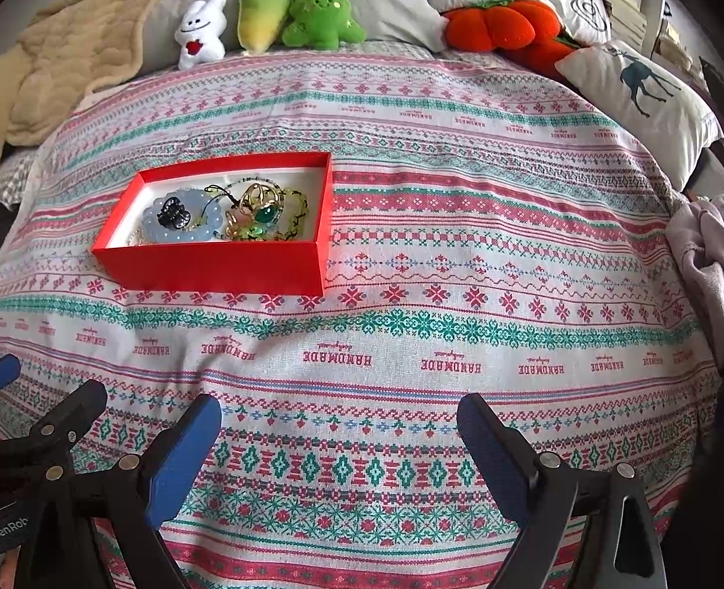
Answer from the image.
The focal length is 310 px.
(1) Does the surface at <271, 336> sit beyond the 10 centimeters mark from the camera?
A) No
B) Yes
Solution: B)
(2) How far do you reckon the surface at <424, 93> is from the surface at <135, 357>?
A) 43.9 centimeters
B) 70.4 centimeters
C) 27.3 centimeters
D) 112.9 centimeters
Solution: A)
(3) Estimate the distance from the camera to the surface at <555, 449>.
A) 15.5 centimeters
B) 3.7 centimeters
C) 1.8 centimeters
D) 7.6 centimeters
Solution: A)
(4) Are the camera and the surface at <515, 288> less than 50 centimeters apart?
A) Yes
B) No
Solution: A)
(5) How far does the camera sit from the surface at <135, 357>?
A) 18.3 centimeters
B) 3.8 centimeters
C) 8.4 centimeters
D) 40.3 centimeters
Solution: A)
